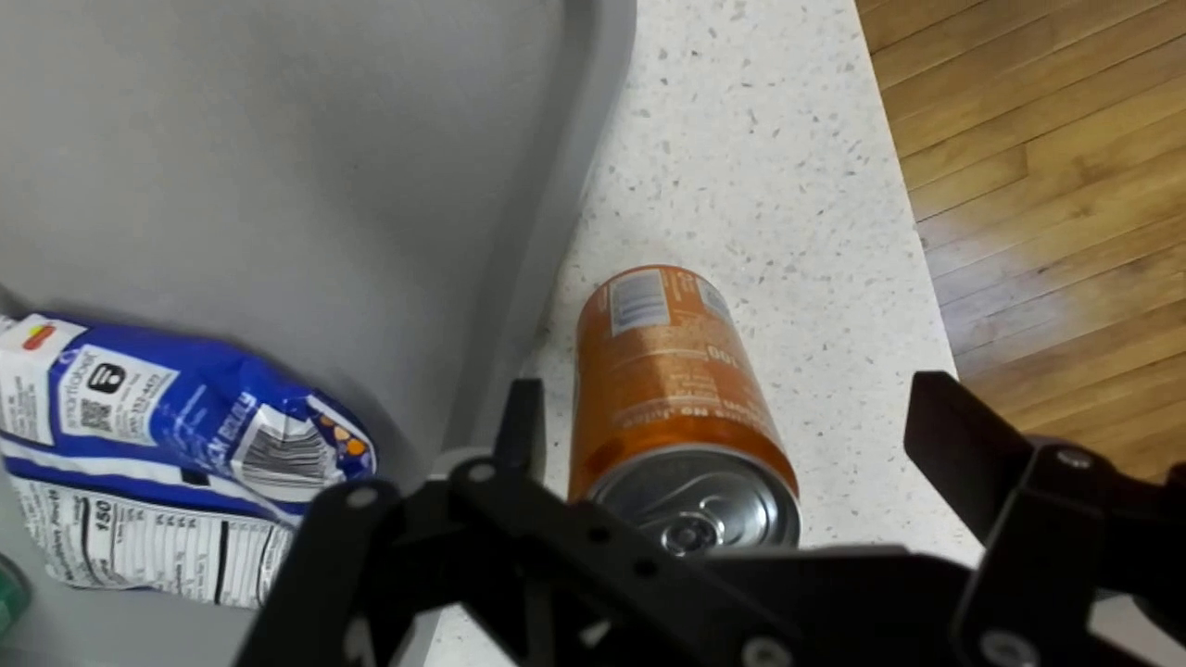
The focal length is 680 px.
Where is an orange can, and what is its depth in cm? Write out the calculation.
Position in the image: (668, 360)
Edges: (573, 417), (766, 403)
Size in the image = sqrt((766 - 573)**2 + (417 - 403)**2) = 194 px
Actual size ~ 4.9 cm
Depth = focal length * actual size / size in the image = 680 * 4.9 / 194 = 17.2 cm
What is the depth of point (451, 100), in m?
0.205
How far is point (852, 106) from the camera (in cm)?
21.0
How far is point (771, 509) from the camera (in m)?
0.154
